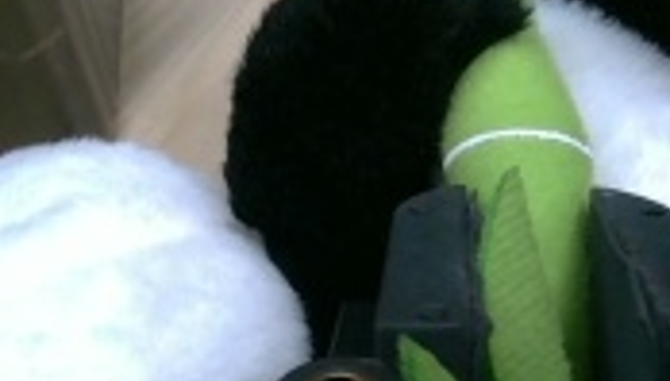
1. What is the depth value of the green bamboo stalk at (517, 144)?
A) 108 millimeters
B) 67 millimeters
A
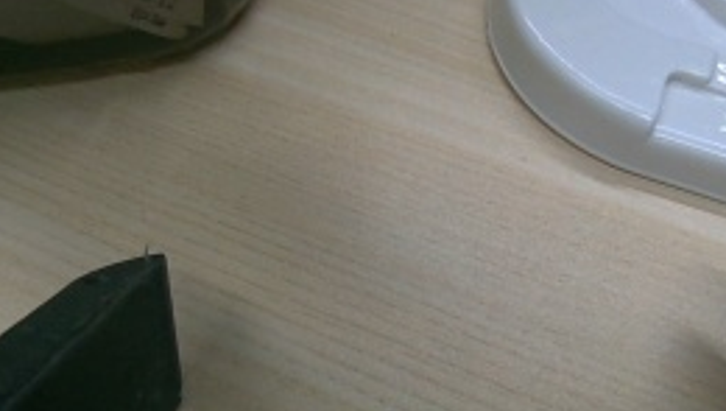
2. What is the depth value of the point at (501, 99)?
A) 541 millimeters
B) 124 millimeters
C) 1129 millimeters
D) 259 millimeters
B
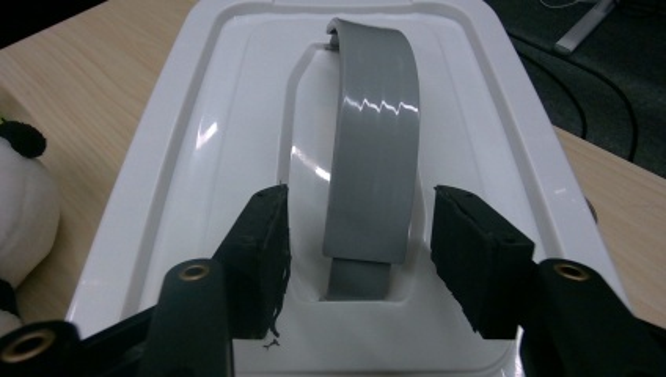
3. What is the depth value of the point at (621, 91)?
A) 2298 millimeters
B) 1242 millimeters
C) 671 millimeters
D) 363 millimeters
B
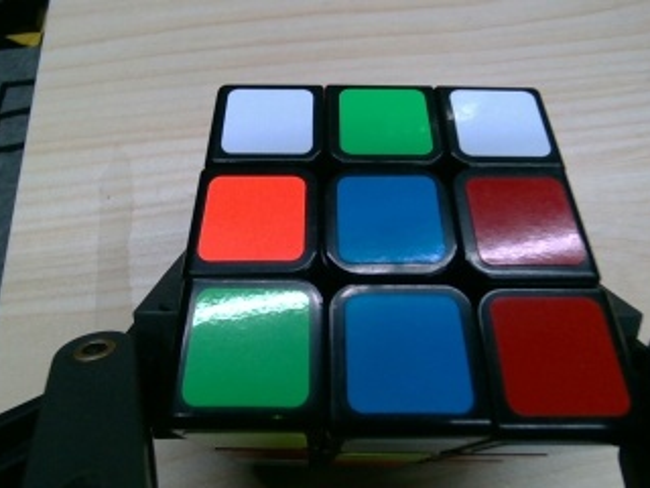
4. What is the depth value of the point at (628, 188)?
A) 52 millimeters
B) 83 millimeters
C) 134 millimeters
C
